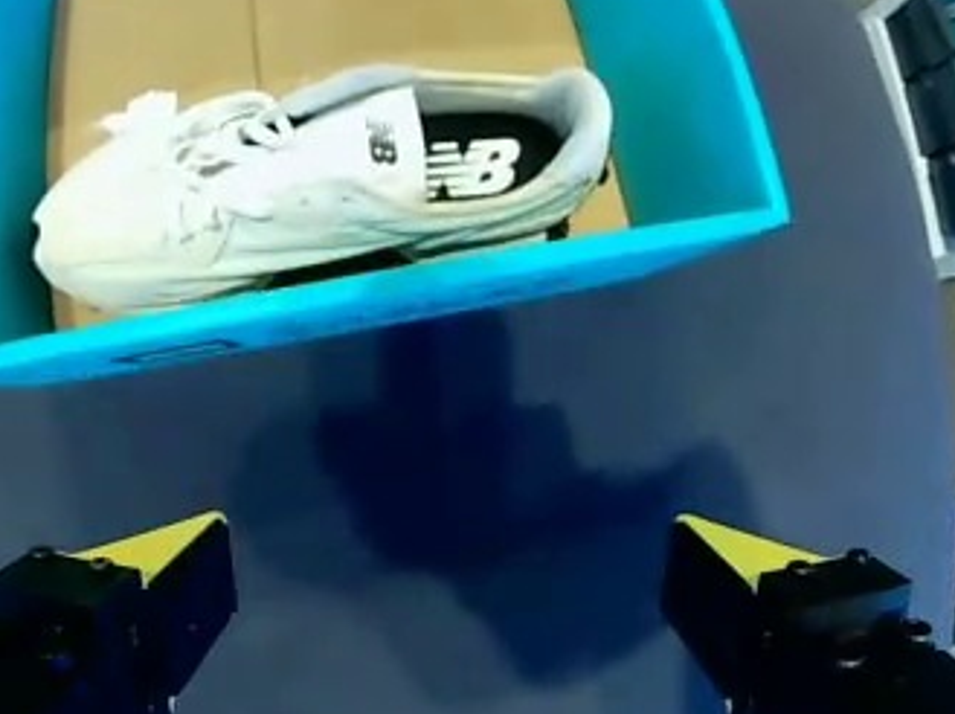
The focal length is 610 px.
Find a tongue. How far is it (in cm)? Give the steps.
Pixel: (370, 140)
Opposite edges: (294, 154), (421, 145)
Span in the image = sqrt((421 - 294)**2 + (154 - 145)**2) = 127 px
True span ~ 5.3 cm
Depth = focal length * true span / span in the image = 610 * 5.3 / 127 = 25.5 cm
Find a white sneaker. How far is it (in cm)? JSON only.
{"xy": [227, 193], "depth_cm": 23.8}
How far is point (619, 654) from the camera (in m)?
0.338
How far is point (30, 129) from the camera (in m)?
0.294
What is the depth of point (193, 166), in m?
0.242
